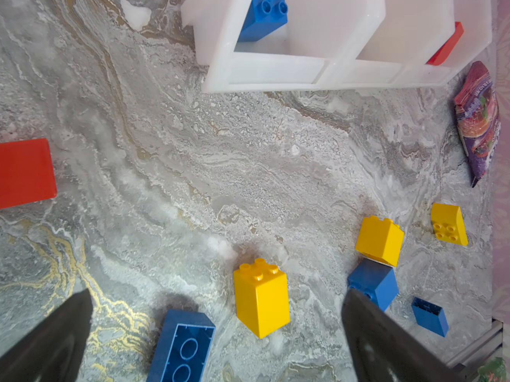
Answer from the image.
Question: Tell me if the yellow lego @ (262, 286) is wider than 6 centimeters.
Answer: No

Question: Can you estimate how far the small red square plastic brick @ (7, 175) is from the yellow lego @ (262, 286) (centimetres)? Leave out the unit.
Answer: 17.8

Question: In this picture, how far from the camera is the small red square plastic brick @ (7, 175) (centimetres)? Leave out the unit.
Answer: 13.6

